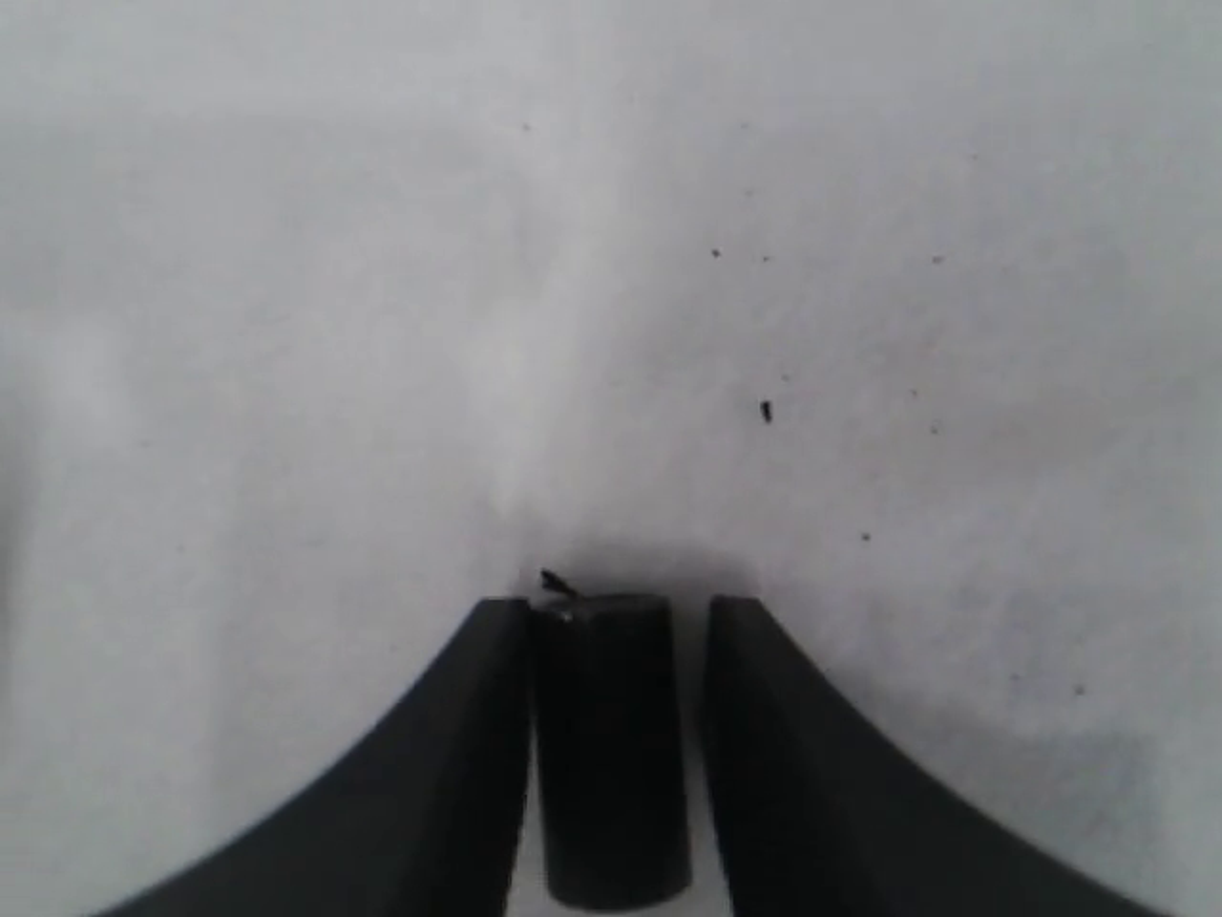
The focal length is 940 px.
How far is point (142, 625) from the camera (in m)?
0.13
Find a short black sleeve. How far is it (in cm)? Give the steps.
Pixel: (613, 763)
Endpoints: (539, 758), (682, 747)
Span in the image = √((682 - 539)² + (758 - 747)²) = 143 px
True span ≈ 1.7 cm
Depth = focal length × true span / span in the image = 940 × 1.7 / 143 = 11.2 cm
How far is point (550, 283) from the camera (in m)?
0.13
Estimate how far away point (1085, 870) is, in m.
0.12
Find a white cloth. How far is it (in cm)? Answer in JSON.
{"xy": [571, 287], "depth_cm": 13.0}
